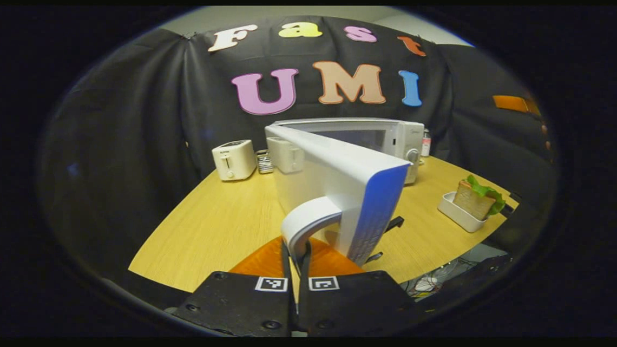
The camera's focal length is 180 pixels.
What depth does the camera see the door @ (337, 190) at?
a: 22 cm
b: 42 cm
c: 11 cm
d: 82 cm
c: 11 cm
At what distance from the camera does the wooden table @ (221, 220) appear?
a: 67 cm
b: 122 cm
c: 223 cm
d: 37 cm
d: 37 cm
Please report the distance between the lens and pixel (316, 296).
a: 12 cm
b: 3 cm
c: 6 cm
c: 6 cm
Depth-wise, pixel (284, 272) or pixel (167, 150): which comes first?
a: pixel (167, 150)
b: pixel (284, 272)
b: pixel (284, 272)
